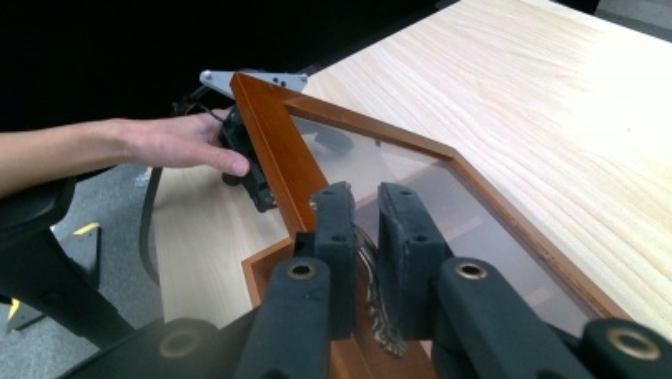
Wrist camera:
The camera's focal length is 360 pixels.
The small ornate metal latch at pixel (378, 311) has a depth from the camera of 9.6 centimetres.
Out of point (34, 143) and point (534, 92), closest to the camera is point (34, 143).
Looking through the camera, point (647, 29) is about 140.2 centimetres away.
